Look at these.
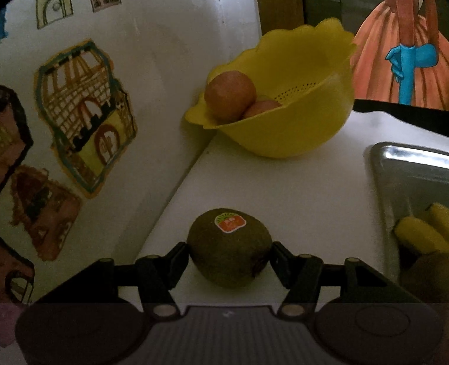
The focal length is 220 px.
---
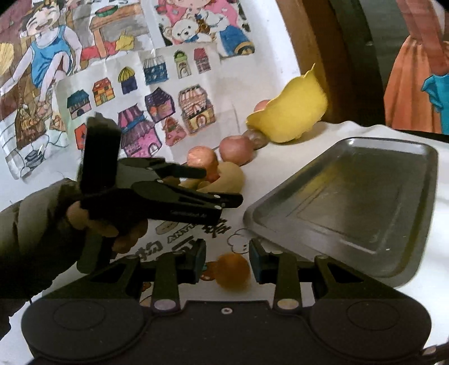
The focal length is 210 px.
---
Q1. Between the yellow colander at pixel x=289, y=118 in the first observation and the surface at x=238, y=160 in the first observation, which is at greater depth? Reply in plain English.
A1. The surface at x=238, y=160 in the first observation is further.

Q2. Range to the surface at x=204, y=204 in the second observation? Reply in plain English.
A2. 7.7 in or so.

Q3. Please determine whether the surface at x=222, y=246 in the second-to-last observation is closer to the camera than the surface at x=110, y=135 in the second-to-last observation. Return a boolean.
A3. true

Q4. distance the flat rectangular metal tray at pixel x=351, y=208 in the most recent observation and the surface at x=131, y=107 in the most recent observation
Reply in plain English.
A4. Approximately 15.7 in.

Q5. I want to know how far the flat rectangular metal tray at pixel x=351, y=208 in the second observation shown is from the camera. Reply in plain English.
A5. 8.3 in from the camera.

